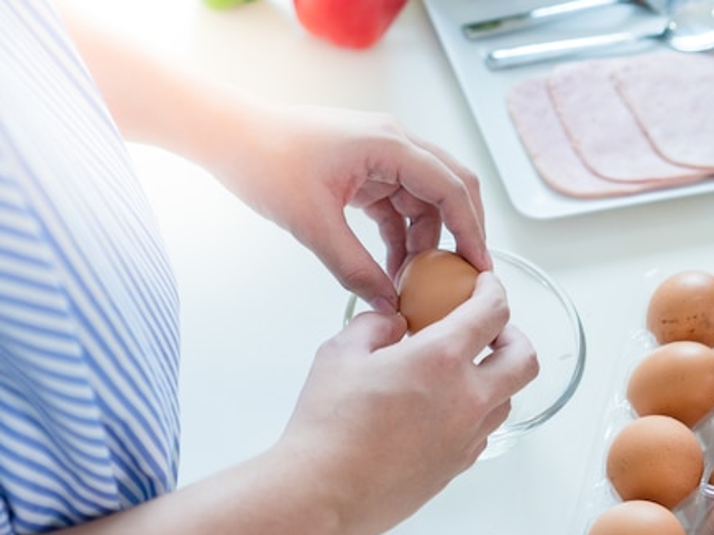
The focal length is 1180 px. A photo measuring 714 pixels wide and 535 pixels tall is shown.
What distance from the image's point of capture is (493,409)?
0.66 m

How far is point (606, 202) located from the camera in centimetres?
101

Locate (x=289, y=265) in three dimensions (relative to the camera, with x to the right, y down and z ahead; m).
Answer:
(-0.06, 0.00, 0.97)

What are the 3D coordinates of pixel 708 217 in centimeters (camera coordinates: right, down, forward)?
(30, -4, 102)

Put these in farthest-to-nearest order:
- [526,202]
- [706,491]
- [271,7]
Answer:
[271,7] > [526,202] > [706,491]

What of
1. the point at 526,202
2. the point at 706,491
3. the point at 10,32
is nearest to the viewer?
the point at 10,32

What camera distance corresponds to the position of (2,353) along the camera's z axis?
514mm

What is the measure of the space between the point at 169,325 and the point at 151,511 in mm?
104

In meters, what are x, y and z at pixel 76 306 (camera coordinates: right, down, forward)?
(-0.12, 0.02, 0.52)

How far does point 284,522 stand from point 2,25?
0.27m

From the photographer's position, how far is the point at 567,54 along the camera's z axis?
1150 millimetres

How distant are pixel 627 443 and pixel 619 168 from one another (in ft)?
1.06

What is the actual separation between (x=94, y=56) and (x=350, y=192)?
0.19m

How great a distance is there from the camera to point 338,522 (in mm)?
587

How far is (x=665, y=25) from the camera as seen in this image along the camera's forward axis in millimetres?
1177

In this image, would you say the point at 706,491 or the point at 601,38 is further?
the point at 601,38

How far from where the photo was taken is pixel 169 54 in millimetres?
813

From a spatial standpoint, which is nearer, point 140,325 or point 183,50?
point 140,325

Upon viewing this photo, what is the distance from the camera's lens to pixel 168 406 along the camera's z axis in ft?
2.04

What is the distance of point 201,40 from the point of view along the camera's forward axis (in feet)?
3.88

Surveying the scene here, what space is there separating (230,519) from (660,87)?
0.70m

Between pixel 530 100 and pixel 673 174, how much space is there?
0.15 metres

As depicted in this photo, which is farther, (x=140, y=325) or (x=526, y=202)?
(x=526, y=202)
